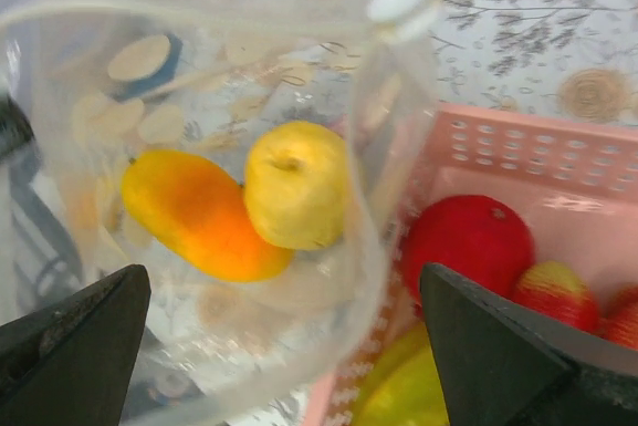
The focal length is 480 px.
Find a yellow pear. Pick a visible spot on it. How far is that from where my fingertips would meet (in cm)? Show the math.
Where the fingertips would meet: at (282, 275), depth ≈ 14.9 cm
Yellow pear: at (295, 164), depth ≈ 25.1 cm
Forward = object depth - fingertip depth = 25.1 - 14.9 = 10.2 cm
Right of the fingertips ≈ 0.6 cm
Down from the fingertips ≈ -4.6 cm
Straight-line distance = sqrt(forward^2 + right^2 + down^2) = sqrt(10.2^2 + 0.6^2 + (-4.6)^2) = 11.2 cm
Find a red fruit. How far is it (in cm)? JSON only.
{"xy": [552, 291], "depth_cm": 21.9}
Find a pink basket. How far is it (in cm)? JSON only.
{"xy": [630, 199], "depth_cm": 28.0}
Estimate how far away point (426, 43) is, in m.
0.361
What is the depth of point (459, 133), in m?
0.278
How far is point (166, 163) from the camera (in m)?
0.282
